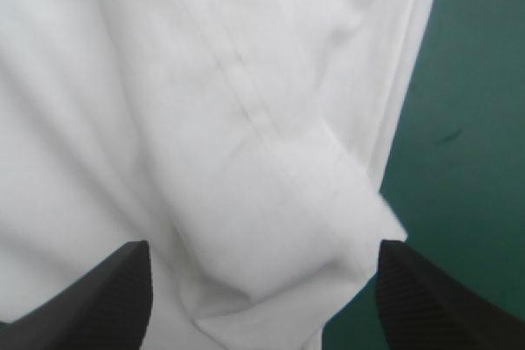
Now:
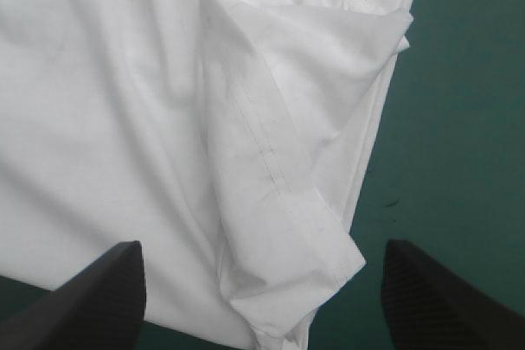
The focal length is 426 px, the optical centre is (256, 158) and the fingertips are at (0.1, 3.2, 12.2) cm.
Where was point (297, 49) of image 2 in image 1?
out of view
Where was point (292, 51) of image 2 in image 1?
out of view
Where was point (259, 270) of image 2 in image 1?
[235, 277]
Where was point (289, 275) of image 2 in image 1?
[287, 277]
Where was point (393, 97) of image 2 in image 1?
out of view
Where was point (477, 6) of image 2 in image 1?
out of view
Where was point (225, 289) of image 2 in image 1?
[188, 300]
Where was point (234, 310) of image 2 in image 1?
[204, 332]
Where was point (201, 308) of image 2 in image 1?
[159, 324]
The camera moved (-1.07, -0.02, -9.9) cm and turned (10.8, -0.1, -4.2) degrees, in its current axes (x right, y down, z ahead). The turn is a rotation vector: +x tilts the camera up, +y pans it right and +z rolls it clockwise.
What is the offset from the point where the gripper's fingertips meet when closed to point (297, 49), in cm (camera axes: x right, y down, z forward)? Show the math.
Same point in image 1: out of view, so can't triangulate
Estimated depth: about 23.4 cm
Right of the camera = (x - centre x) * depth / focal length = (297 - 256) * 23.4 / 426 = 2.3 cm
Down from the camera = (y - centre y) * depth / focal length = (49 - 158) * 23.4 / 426 = -6.0 cm
From the fingertips = (right, down, depth) - fingertips = (2.3, -6.0, 23.4) - (0.1, 3.2, 12.2) = (2.2, -9.2, 11.2) cm
Between the fingers? no
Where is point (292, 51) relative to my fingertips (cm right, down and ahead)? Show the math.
Same point in image 1: out of view, so can't triangulate
Estimated depth: about 23.4 cm
Right of the camera = (x - centre x) * depth / focal length = (292 - 256) * 23.4 / 426 = 2.0 cm
Down from the camera = (y - centre y) * depth / focal length = (51 - 158) * 23.4 / 426 = -5.9 cm
From the fingertips = (right, down, depth) - fingertips = (2.0, -5.9, 23.4) - (0.1, 3.2, 12.2) = (1.9, -9.1, 11.2) cm
Between the fingers? no
